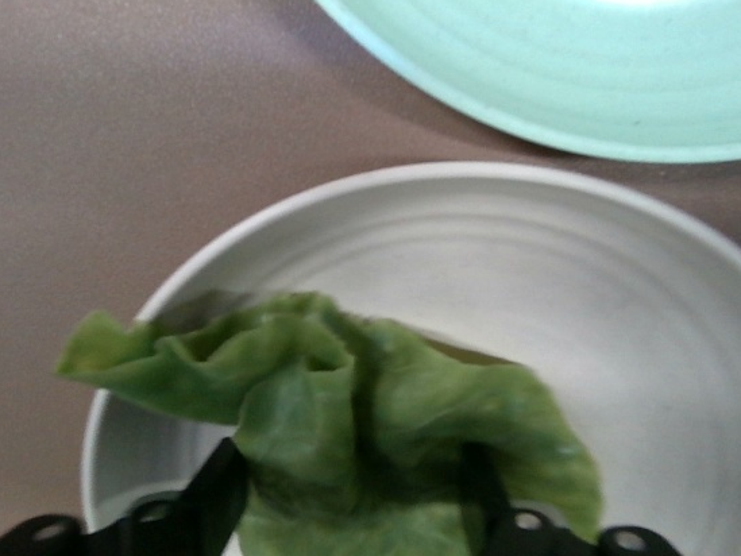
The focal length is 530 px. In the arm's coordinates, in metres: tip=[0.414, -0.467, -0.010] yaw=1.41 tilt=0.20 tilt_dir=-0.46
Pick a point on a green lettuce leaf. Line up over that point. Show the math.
Green lettuce leaf: pixel (355, 410)
Going straight down, the gripper lands at: (352, 478)
Gap right in the picture: about 0.006 m
Gap up in the picture: about 0.038 m
Picture right, in the arm's axes = (cos(yaw), sin(yaw)) = (cos(1.41), sin(1.41)) = (0.160, 0.987)
Picture up, in the arm's axes = (-sin(yaw), cos(yaw)) = (-0.987, 0.160)
Move = gap right * picture right + gap up * picture up = 0.006 * (0.160, 0.987) + 0.038 * (-0.987, 0.160) = (-0.037, 0.012) m
New position = tip + move = (0.414, -0.467) + (-0.037, 0.012) = (0.377, -0.455) m
Length of the move = sqrt((-0.037)^2 + 0.012^2) = 0.039 m
Lined up before the move (within 0.02 m)? 0.039 >= 0.02, so no
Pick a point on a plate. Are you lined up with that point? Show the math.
Plate: pixel (670, 348)
Going straight down, the gripper lands at: (352, 478)
Gap right in the picture: about 0.085 m
Gap up in the picture: about 0.050 m
Picture right, in the arm's axes = (cos(yaw), sin(yaw)) = (cos(1.41), sin(1.41)) = (0.160, 0.987)
Picture up, in the arm's axes = (-sin(yaw), cos(yaw)) = (-0.987, 0.160)
Move = gap right * picture right + gap up * picture up = 0.085 * (0.160, 0.987) + 0.050 * (-0.987, 0.160) = (-0.036, 0.092) m
New position = tip + move = (0.414, -0.467) + (-0.036, 0.092) = (0.378, -0.375) m
Length of the move = sqrt((-0.036)^2 + 0.092^2) = 0.099 m
Lined up (within 0.02 m)? 0.099 >= 0.02, so no
